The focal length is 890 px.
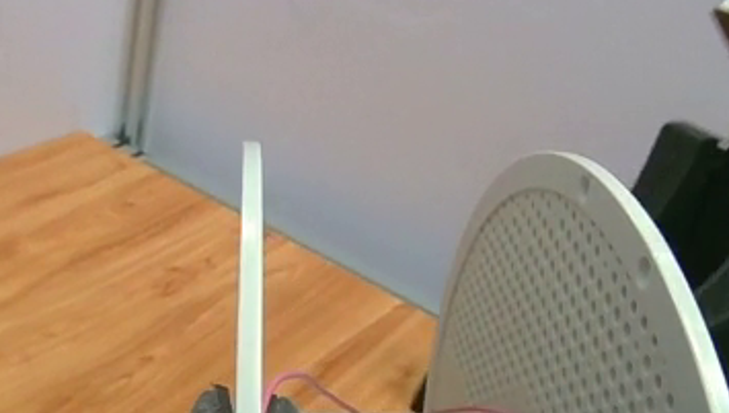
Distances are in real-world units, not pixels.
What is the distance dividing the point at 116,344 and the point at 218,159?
15.41 inches

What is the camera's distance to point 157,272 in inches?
32.35

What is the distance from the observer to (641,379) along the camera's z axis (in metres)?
0.14

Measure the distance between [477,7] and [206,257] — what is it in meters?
0.35

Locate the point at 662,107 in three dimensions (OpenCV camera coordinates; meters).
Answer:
(0.255, -0.082, 0.819)

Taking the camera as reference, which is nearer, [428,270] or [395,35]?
[395,35]

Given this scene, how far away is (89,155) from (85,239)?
180mm

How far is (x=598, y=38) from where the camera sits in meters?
0.83

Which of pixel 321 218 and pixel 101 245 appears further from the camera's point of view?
pixel 321 218

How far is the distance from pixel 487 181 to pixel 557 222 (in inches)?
29.08

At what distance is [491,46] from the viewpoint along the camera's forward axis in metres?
0.87

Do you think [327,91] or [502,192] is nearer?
[502,192]

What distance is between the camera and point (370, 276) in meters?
1.01

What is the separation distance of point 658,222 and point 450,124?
0.57m

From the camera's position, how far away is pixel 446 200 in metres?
0.94

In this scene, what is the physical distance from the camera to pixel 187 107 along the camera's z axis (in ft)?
3.50

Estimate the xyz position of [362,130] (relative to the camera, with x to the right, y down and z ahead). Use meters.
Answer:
(-0.005, -0.078, 0.964)

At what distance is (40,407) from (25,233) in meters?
0.25

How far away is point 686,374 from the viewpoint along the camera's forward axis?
0.13 metres

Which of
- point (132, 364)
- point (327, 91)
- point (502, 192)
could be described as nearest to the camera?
point (502, 192)

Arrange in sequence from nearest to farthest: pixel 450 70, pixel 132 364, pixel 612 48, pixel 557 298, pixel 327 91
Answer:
pixel 557 298, pixel 132 364, pixel 612 48, pixel 450 70, pixel 327 91

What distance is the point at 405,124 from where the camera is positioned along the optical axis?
93.9 centimetres

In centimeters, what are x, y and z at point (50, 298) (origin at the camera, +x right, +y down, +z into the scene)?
(-27.4, 8.0, 74.4)
